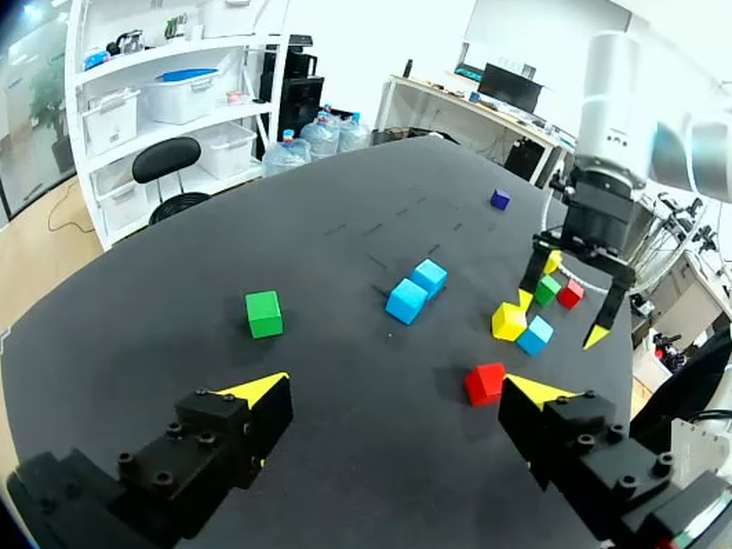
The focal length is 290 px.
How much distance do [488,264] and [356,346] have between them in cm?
24.9

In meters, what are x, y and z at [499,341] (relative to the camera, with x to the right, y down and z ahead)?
(0.154, 0.079, 0.305)

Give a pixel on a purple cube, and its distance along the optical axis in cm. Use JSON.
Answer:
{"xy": [499, 199], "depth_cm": 53.6}

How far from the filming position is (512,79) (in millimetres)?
2143

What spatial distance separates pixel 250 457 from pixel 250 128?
2168 millimetres

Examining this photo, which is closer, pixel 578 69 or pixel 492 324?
pixel 492 324

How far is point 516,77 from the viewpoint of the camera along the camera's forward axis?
211.1 centimetres

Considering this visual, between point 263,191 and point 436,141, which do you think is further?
point 436,141

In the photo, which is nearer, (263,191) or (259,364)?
(259,364)

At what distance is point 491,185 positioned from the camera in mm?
629

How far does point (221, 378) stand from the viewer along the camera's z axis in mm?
222

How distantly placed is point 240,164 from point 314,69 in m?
0.877

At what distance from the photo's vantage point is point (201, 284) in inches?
11.33

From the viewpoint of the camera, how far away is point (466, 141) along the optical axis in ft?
9.751

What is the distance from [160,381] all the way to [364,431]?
18.9cm

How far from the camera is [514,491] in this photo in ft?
0.588

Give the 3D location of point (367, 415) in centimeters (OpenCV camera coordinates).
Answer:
(-0.1, 11.9, 22.5)

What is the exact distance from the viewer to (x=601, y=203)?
0.197 metres
